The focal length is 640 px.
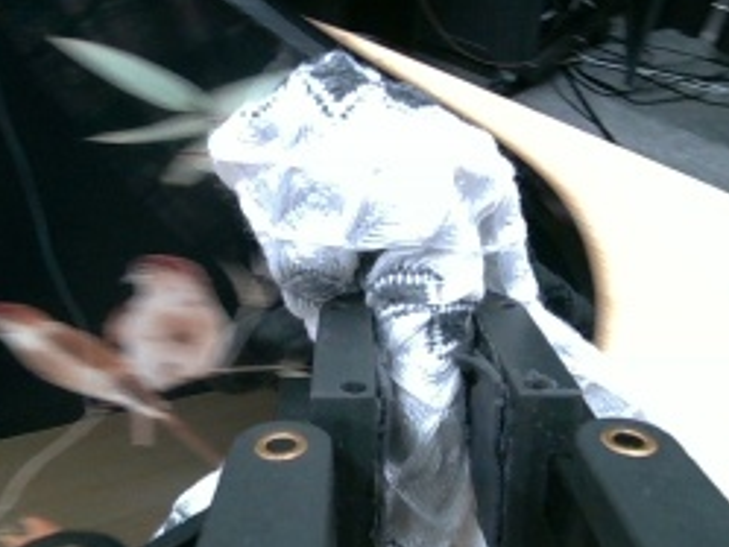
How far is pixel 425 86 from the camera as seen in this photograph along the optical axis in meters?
0.523

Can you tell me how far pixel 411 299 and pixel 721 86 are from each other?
2.083 meters

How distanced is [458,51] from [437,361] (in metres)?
1.686

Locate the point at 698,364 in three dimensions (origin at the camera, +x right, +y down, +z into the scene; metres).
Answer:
(0.176, 0.048, 0.332)

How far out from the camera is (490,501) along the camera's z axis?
80 millimetres

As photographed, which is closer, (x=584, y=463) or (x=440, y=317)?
(x=584, y=463)

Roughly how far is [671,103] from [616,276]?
1.622m

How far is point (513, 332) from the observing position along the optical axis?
8.6 cm

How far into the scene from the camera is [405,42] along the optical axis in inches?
66.34

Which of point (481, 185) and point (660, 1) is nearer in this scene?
point (481, 185)

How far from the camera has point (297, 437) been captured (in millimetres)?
69

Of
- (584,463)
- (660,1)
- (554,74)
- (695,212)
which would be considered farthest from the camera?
(554,74)

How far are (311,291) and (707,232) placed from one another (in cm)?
38.5

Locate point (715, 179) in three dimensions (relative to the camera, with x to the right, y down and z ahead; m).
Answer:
(0.846, -0.225, 1.533)

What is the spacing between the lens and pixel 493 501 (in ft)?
0.262

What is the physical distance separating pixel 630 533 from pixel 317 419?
0.114 ft

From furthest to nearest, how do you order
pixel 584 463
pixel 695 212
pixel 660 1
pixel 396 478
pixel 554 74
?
pixel 554 74 → pixel 660 1 → pixel 695 212 → pixel 396 478 → pixel 584 463

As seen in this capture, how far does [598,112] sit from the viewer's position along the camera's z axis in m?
1.718

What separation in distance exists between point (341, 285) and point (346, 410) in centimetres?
2.6

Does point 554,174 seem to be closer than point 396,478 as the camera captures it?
No

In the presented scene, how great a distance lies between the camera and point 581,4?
1.824 metres

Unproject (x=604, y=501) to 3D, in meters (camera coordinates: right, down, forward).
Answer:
(0.023, 0.022, 0.060)

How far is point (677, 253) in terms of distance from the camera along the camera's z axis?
1.286 ft
